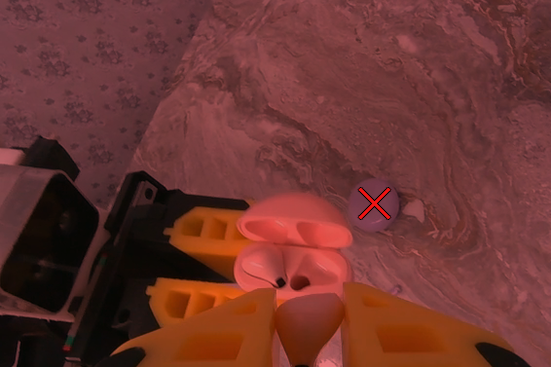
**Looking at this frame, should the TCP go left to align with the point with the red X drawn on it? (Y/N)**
N

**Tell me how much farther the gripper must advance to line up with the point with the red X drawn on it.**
Roughly 0.223 m ahead of the tips.

